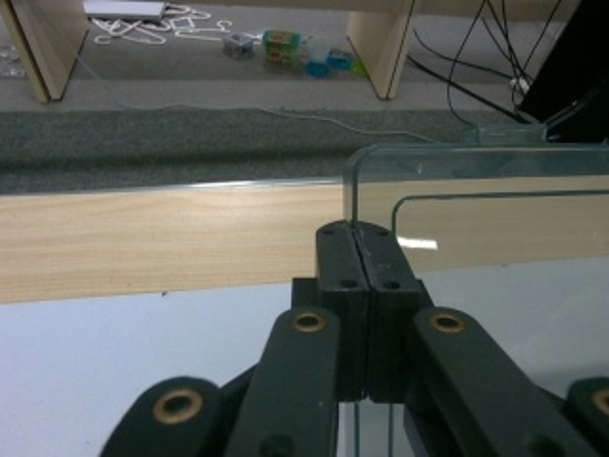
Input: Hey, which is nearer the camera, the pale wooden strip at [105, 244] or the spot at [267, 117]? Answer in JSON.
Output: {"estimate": "pale wooden strip at [105, 244]"}
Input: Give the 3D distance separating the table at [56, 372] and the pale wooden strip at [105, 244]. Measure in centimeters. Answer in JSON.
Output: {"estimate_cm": 9.2}
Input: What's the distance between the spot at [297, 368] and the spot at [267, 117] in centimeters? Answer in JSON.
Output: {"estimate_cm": 147.5}
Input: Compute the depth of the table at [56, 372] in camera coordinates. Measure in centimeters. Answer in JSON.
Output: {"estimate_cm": 18.8}
